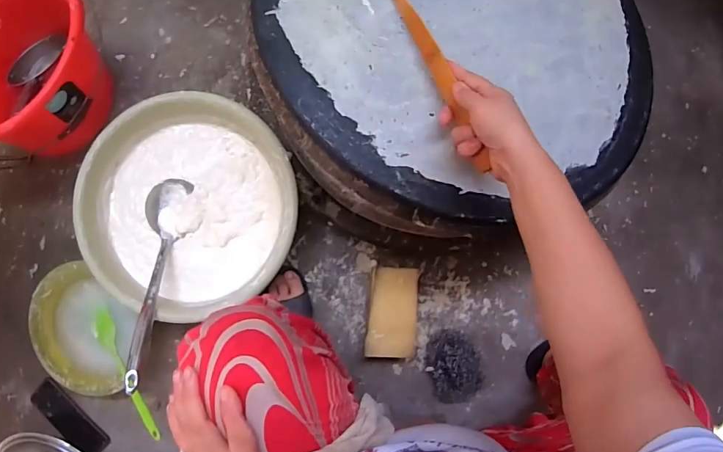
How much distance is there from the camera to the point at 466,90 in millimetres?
450

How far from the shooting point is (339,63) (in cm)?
48.9

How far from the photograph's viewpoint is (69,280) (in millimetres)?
639

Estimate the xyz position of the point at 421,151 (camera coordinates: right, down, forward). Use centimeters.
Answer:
(6.7, -8.1, 49.1)

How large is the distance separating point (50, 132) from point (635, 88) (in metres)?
0.88

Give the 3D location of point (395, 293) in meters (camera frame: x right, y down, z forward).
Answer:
(0.055, 0.107, 0.711)

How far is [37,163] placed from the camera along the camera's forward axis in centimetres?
70.4

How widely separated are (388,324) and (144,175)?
1.500ft

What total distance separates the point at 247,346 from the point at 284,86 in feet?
0.98

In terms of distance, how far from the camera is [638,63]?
56.6 cm

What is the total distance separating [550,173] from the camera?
0.37m

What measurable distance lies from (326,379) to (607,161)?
17.37 inches

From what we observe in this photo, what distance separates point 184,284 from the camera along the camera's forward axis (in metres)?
0.67

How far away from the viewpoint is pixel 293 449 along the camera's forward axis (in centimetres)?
33.8

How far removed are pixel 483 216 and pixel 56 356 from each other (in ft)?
2.30

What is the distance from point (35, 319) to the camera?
2.000 ft

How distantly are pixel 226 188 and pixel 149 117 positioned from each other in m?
0.17

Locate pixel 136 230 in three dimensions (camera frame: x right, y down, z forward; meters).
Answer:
(-0.361, 0.014, 0.667)
